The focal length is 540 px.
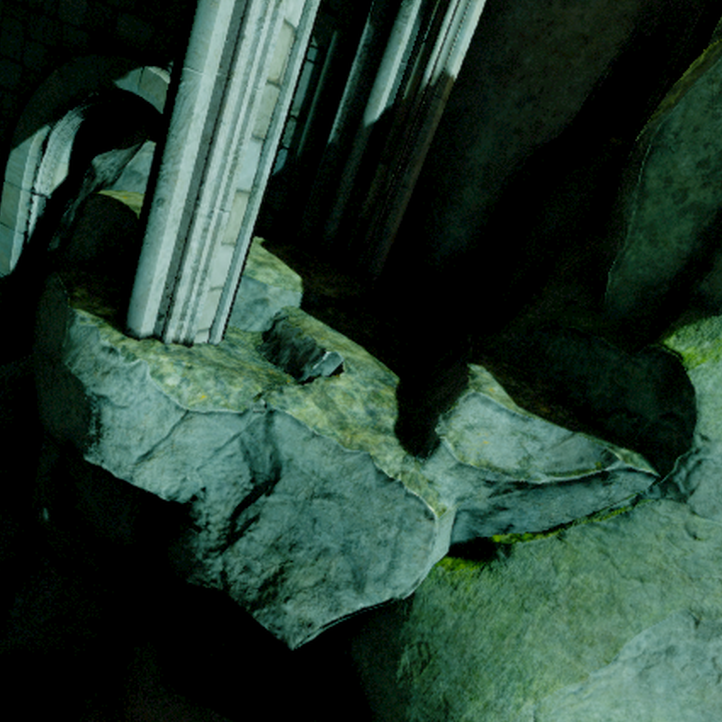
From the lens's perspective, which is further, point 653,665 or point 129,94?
point 129,94

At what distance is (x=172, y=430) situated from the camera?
13.8 ft

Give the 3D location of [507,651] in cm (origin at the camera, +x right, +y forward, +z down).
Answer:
(100, 366, 199)

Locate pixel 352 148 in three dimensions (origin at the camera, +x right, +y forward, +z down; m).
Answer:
(-0.09, 6.41, -2.49)

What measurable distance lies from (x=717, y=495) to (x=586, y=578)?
102 centimetres

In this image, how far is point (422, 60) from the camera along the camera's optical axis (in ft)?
19.8

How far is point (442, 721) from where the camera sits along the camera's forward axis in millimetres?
3682

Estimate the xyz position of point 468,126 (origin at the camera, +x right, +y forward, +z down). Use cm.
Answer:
(134, 668, -290)

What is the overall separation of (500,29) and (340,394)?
507cm

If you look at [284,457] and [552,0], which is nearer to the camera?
[284,457]

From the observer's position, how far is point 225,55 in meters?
3.78

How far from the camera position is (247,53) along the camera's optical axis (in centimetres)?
378

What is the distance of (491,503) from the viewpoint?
13.1 feet

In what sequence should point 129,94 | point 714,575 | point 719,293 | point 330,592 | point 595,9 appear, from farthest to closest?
point 129,94 → point 595,9 → point 330,592 → point 719,293 → point 714,575

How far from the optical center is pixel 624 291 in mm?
4237

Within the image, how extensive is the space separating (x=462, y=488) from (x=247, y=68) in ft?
11.0

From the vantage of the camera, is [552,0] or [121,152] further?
[121,152]

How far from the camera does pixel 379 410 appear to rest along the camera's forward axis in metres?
4.56

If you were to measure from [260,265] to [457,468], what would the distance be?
3.23 meters

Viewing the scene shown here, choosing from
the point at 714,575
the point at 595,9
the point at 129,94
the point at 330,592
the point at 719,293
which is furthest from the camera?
the point at 129,94

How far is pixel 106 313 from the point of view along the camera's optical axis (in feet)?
15.7

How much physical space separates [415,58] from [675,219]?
3569 millimetres

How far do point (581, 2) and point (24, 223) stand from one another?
28.0 feet
